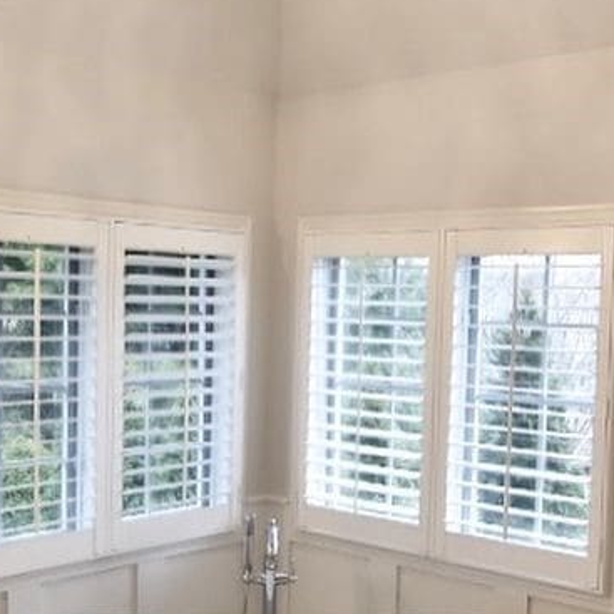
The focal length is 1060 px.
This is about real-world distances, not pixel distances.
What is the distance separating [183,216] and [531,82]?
54.6 inches

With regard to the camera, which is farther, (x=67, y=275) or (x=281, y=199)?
(x=281, y=199)

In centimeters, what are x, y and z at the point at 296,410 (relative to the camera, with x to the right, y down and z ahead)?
(-4, 44, 447)

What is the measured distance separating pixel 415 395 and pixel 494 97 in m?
1.14

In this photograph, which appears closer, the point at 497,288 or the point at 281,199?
the point at 497,288

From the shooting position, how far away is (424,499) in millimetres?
4055

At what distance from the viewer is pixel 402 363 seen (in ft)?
13.6

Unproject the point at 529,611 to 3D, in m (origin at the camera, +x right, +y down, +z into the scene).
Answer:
(0.81, 1.10, 3.83)

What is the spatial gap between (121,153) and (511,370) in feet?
5.36

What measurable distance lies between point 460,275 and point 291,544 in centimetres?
142

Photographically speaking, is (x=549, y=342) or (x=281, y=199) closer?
(x=549, y=342)

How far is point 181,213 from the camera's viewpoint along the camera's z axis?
416 centimetres

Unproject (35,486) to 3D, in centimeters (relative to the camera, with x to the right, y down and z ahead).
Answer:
(-94, 62, 365)

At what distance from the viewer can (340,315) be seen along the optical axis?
14.3 ft

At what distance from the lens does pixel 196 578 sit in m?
4.32

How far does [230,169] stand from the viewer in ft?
14.4

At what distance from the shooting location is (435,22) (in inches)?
152

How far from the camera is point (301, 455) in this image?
4.47m

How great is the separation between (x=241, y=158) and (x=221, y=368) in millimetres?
881

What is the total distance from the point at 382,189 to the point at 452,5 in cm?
79

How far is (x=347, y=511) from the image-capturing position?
4.33 m
